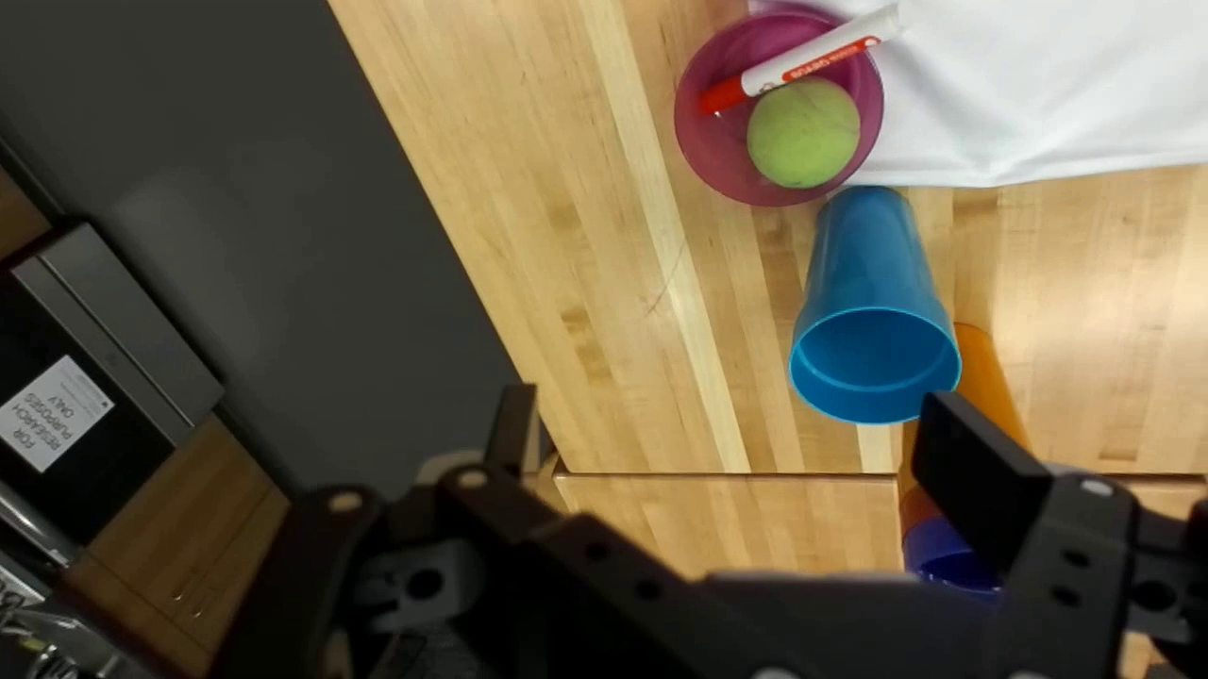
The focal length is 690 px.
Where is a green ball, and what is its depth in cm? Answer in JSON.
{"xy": [803, 131], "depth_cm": 39.0}
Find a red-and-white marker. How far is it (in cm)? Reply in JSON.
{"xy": [812, 56], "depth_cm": 36.6}
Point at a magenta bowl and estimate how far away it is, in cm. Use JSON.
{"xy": [707, 141], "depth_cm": 44.5}
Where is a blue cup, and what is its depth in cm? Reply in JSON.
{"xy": [874, 273], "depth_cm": 38.6}
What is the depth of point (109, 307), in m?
2.093
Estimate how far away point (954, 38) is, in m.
0.396
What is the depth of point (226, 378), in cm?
241.2
